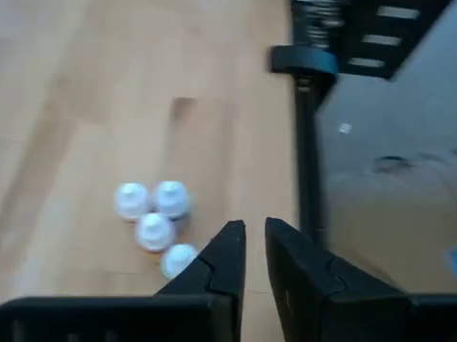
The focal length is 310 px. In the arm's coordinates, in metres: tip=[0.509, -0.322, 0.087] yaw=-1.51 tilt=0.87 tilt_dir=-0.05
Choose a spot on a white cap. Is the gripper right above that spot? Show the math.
White cap: pixel (179, 256)
Spot straight below the gripper: (223, 274)
Error right in the picture ≈ -0.025 m
Error up in the picture ≈ -0.001 m
Picture right, in the arm's axes = (cos(yaw), sin(yaw)) = (cos(-1.51), sin(-1.51)) = (0.061, -0.998)
Picture up, in the arm's axes = (-sin(yaw), cos(yaw)) = (0.998, 0.061)
Move = error right × picture right + error up × picture up = -0.025 × (0.061, -0.998) + (-0.001) × (0.998, 0.061) = (-0.003, 0.025) m
Goal = tip + move = (0.509, -0.322) + (-0.003, 0.025) = (0.506, -0.297) m
Distance to move = √((-0.003)² + 0.025²) = 0.025 m
Lined up (within 0.02 m)? 0.025 ≥ 0.02, so no
